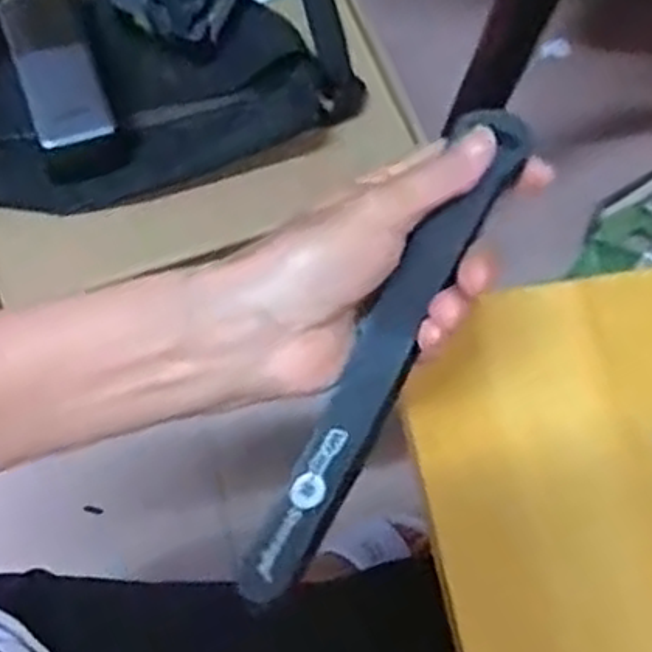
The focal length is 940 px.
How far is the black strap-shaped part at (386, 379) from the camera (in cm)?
33.6
